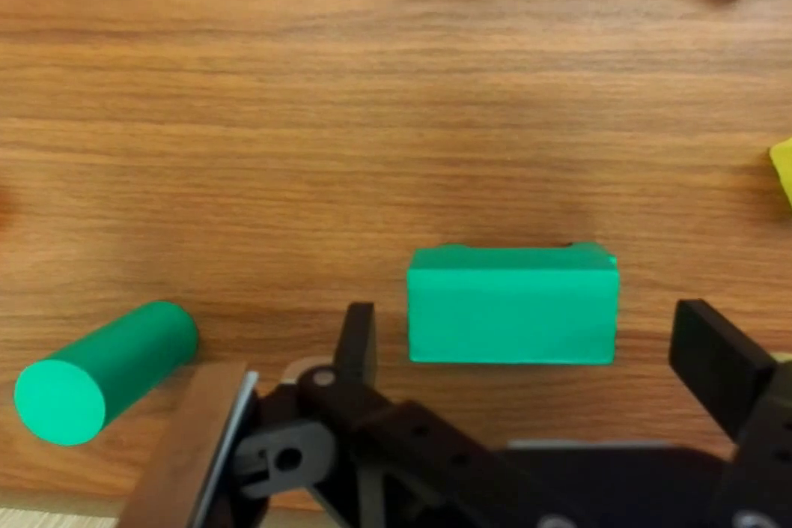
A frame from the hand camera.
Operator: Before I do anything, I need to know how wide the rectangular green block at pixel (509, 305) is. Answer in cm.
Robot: 3.9 cm
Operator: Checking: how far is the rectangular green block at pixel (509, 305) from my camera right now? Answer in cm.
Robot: 17.0 cm
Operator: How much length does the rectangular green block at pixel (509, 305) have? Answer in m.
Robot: 0.064 m
